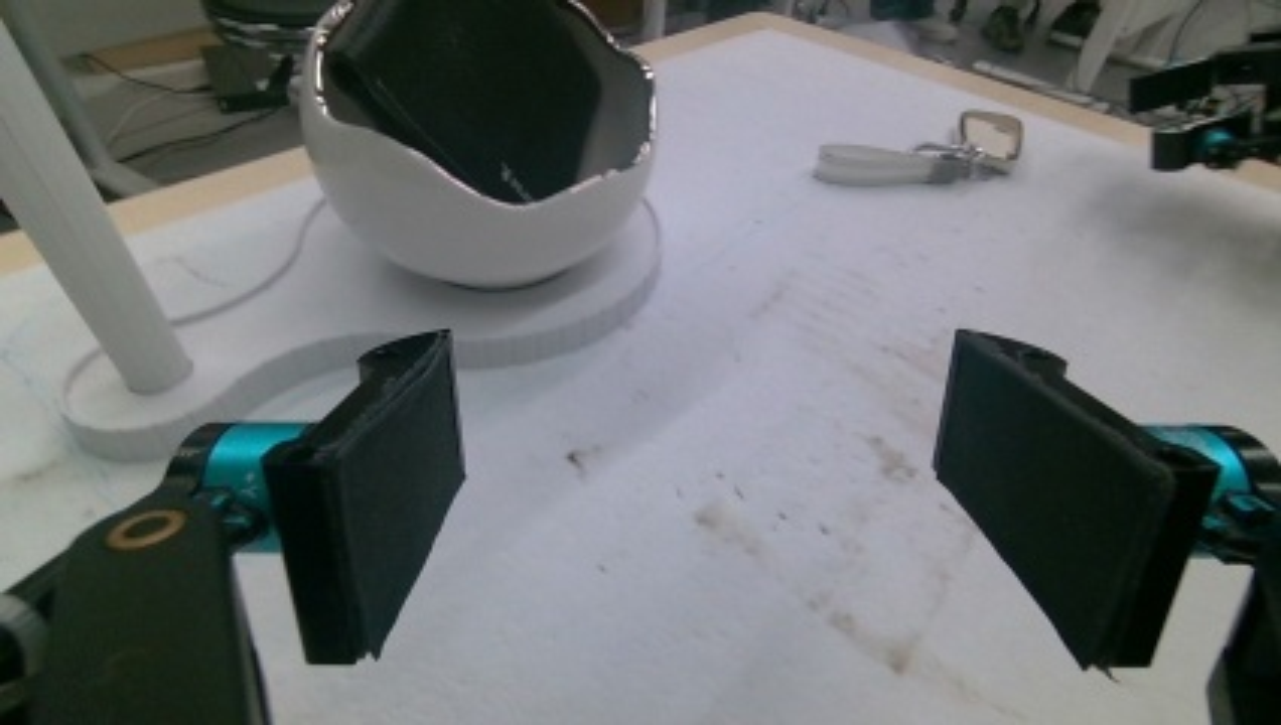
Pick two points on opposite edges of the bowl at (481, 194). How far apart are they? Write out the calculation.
Actual span ≈ 12.3 cm
Edges: (306, 143), (651, 143)
Apparent span = 651 - 306 = 345 px
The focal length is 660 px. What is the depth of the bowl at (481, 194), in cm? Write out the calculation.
Depth = focal length × actual span / apparent span = 660 × 12.3 / 345 = 23.5 cm
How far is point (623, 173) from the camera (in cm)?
23.9
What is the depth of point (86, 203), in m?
0.184
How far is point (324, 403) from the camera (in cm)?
24.1
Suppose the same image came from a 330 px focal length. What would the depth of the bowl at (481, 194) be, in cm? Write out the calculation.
Depth = focal length × actual span / apparent span = 330 × 12.3 / 345 = 11.8 cm
